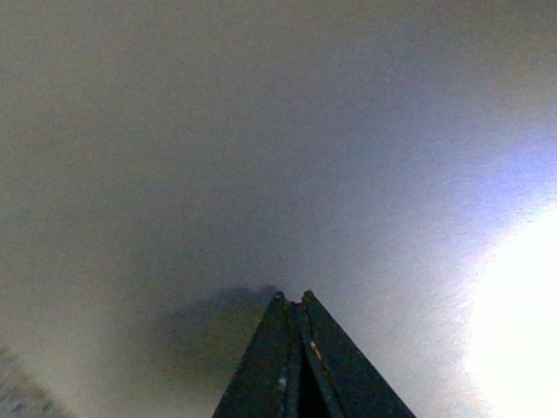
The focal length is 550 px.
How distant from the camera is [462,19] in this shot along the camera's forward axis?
0.390 feet

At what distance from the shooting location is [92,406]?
114 mm

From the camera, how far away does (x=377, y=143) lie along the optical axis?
0.376 ft

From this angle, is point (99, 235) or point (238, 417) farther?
point (99, 235)

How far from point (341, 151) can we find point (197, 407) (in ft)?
0.196

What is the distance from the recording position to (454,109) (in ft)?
0.380

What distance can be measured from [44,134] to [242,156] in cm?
4.5

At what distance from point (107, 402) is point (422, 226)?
74 mm

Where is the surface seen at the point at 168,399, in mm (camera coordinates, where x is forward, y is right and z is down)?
(111, -22, 39)

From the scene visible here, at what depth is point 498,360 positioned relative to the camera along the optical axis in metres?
0.110

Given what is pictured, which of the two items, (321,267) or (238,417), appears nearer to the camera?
(238,417)

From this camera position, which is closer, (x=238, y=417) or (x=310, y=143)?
(x=238, y=417)

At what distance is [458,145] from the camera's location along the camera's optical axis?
11.5 cm

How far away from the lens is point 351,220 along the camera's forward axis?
0.112 m

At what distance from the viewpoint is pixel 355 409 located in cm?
7.2

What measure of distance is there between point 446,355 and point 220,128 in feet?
0.211

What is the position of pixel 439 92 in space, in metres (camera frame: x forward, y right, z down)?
(0.116, 0.033, -0.024)

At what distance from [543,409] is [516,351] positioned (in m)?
0.012

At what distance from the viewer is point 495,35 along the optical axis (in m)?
0.118

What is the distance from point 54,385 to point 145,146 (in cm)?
5.5

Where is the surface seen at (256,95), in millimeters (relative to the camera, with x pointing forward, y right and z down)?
(117, -5, -24)
